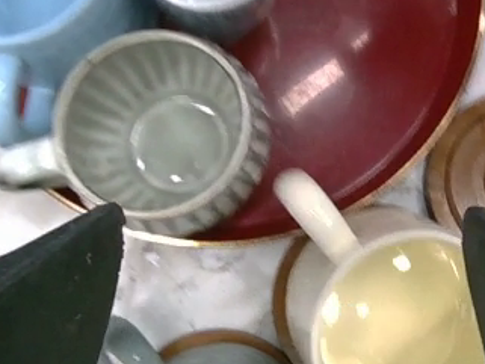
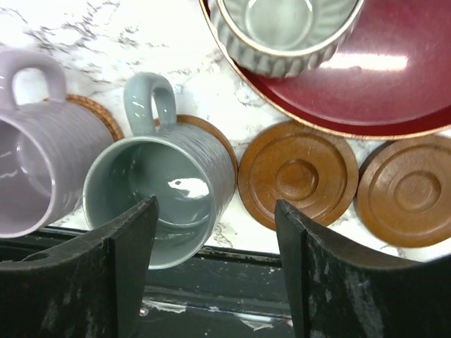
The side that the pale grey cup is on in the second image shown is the left.
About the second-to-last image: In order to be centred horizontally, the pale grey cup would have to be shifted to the right.
